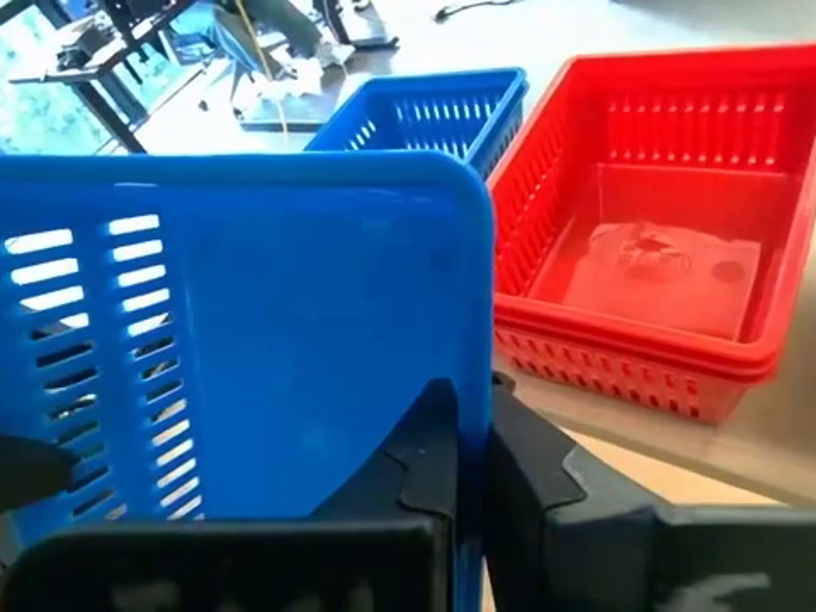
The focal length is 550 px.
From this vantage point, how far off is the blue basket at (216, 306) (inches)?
Roughly 5.9 in from the viewpoint.
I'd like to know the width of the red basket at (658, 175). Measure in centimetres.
About 11.6 cm, judging by the image.
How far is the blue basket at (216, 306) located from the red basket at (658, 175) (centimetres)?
roughly 23.1 cm
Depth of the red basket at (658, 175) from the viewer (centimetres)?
Around 27.9 cm.
